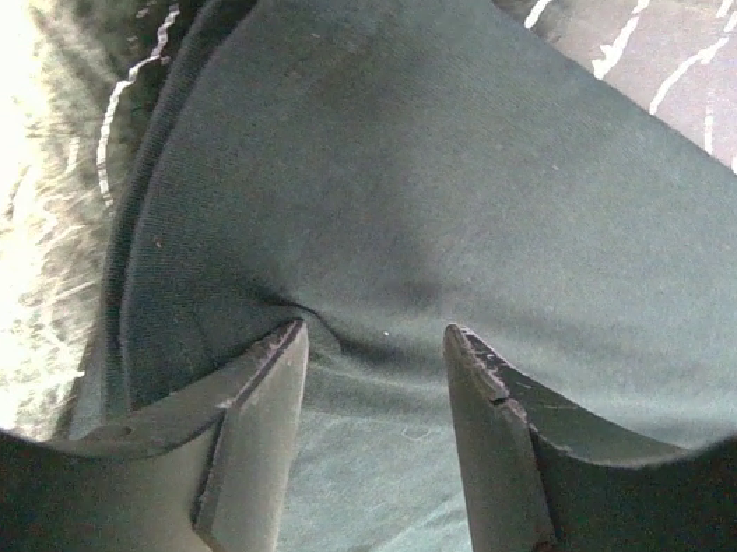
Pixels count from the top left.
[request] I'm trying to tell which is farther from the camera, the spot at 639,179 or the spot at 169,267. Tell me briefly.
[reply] The farther one is the spot at 639,179.
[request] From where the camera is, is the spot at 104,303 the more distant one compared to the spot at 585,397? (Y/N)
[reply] N.
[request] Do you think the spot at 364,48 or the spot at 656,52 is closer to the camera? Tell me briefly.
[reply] The spot at 364,48 sits closer.
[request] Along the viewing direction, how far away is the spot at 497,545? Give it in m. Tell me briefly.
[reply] The spot at 497,545 sits about 0.089m away.
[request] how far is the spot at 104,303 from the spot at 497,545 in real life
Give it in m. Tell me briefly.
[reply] My estimate is 0.098m.
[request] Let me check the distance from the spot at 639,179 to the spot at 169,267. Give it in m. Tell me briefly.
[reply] Best guess: 0.138m.
